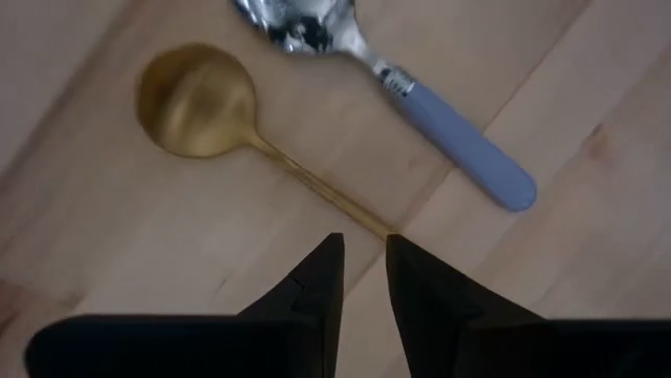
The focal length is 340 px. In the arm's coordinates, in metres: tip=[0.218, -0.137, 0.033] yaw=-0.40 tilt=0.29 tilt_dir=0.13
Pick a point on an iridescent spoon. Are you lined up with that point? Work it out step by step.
Iridescent spoon: pixel (310, 26)
Going straight down, the gripper lands at: (336, 215)
Offset right in the image ≈ -0.011 m
Offset up in the image ≈ 0.076 m
Image right, in the arm's axes = (cos(yaw), sin(yaw)) = (cos(-0.40), sin(-0.40)) = (0.921, -0.389)
Image up, in the arm's axes = (-sin(yaw), cos(yaw)) = (0.389, 0.921)
Move = offset right · image right + offset up · image up = -0.011 · (0.921, -0.389) + 0.076 · (0.389, 0.921) = (0.019, 0.074) m
Goal = tip + move = (0.218, -0.137) + (0.019, 0.074) = (0.237, -0.063) m
Distance to move = √(0.019² + 0.074²) = 0.076 m
Lined up (within 0.02 m)? 0.076 ≥ 0.02, so no
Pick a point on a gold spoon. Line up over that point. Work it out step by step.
Gold spoon: pixel (196, 98)
Going straight down, the gripper lands at: (336, 215)
Offset right in the image ≈ -0.052 m
Offset up in the image ≈ 0.049 m
Image right, in the arm's axes = (cos(yaw), sin(yaw)) = (cos(-0.40), sin(-0.40)) = (0.921, -0.389)
Image up, in the arm's axes = (-sin(yaw), cos(yaw)) = (0.389, 0.921)
Move = offset right · image right + offset up · image up = -0.052 · (0.921, -0.389) + 0.049 · (0.389, 0.921) = (-0.029, 0.065) m
Goal = tip + move = (0.218, -0.137) + (-0.029, 0.065) = (0.189, -0.072) m
Distance to move = √((-0.029)² + 0.065²) = 0.071 m
Lined up already (within 0.02 m)? 0.071 ≥ 0.02, so no
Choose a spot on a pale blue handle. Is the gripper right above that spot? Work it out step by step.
Pale blue handle: pixel (480, 159)
Going straight down, the gripper lands at: (336, 215)
Offset right in the image ≈ 0.067 m
Offset up in the image ≈ 0.025 m
Image right, in the arm's axes = (cos(yaw), sin(yaw)) = (cos(-0.40), sin(-0.40)) = (0.921, -0.389)
Image up, in the arm's axes = (-sin(yaw), cos(yaw)) = (0.389, 0.921)
Move = offset right · image right + offset up · image up = 0.067 · (0.921, -0.389) + 0.025 · (0.389, 0.921) = (0.071, -0.003) m
Goal = tip + move = (0.218, -0.137) + (0.071, -0.003) = (0.289, -0.140) m
Distance to move = √(0.071² + (-0.003)²) = 0.071 m
Lined up (within 0.02 m)? 0.071 ≥ 0.02, so no
